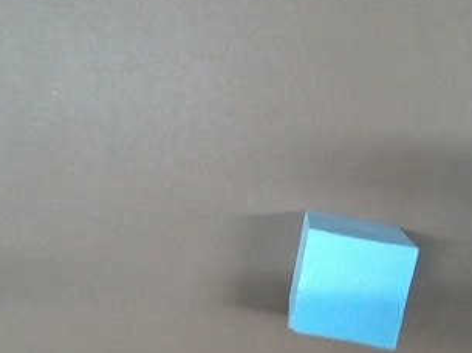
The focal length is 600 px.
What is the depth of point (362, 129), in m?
0.37
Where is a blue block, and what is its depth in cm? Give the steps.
Pixel: (353, 274)
Edge pixels: (294, 269), (407, 290)
Apparent size = sqrt((407 - 294)^2 + (290 - 269)^2) = 115 px
Real size ≈ 6.2 cm
Depth = focal length * real size / apparent size = 600 * 6.2 / 115 = 32.3 cm
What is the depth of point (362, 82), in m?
0.36
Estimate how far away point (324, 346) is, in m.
0.39
